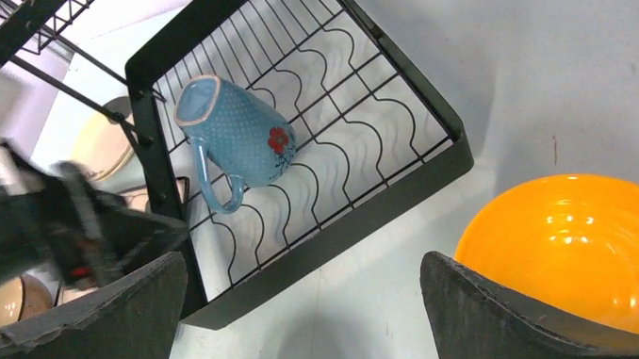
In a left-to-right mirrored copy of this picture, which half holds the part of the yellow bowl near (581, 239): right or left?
left
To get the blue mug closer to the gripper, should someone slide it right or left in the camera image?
right
